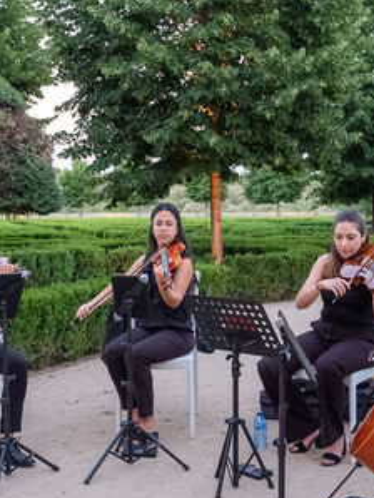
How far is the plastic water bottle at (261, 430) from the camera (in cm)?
460.7
